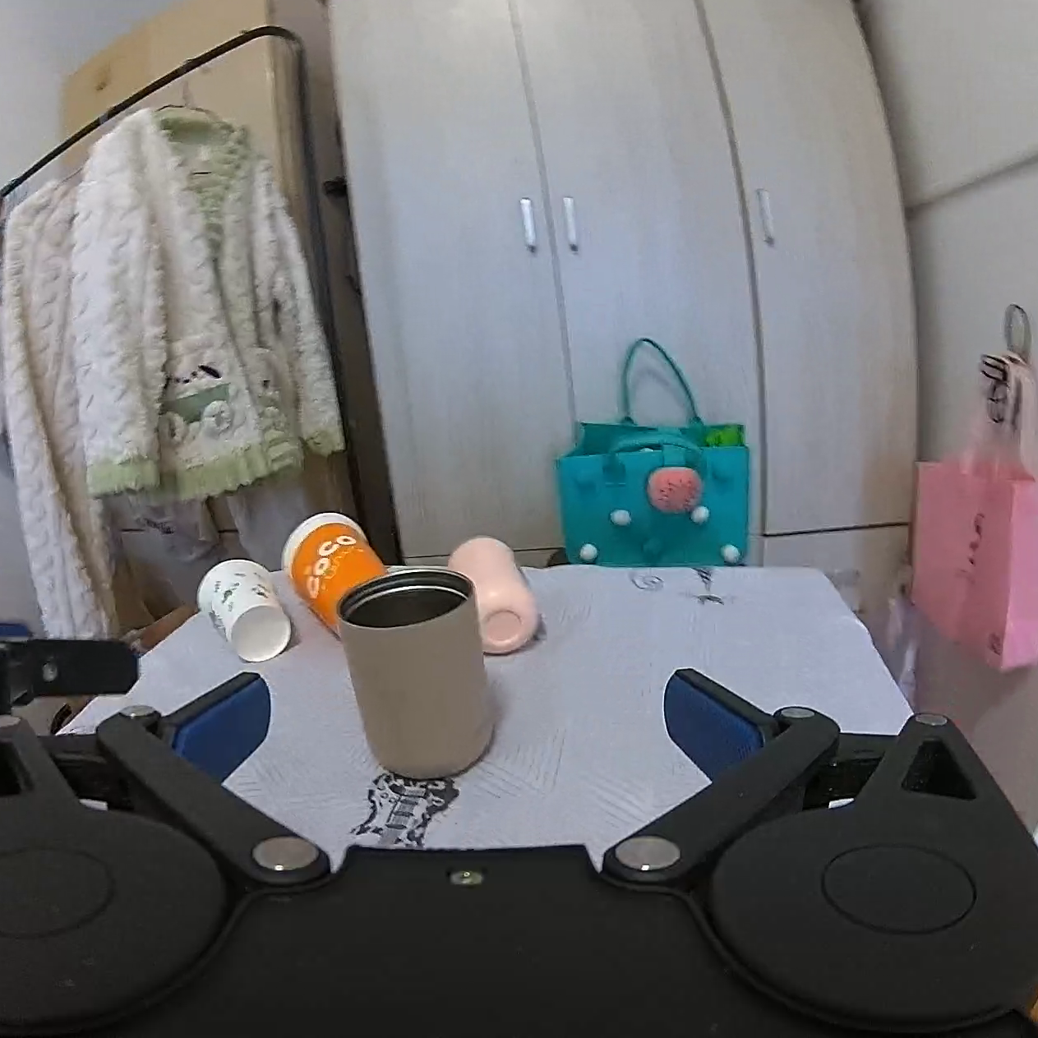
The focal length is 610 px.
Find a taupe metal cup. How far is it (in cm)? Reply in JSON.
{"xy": [399, 698], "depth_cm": 30.7}
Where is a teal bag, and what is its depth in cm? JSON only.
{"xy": [645, 494], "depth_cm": 87.9}
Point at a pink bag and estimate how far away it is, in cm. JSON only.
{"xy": [978, 535], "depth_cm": 66.2}
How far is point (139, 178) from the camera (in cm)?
67.4
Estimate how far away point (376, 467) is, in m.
1.37
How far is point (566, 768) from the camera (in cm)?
32.4
